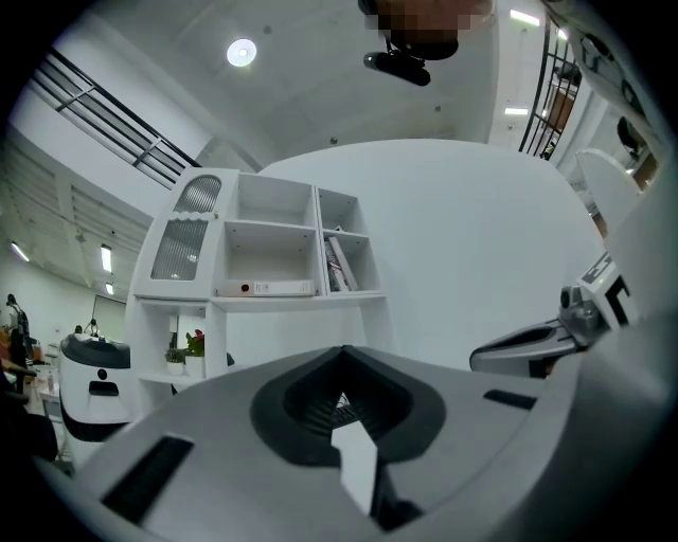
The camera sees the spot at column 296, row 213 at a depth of 0.95 meters.
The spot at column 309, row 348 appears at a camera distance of 0.99 meters.
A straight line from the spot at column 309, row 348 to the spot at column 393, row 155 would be 1.79 meters long.
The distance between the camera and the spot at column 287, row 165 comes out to 1.88 meters.
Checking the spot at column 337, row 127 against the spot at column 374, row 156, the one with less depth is the spot at column 374, row 156.
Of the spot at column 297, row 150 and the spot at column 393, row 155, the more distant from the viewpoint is the spot at column 297, row 150.
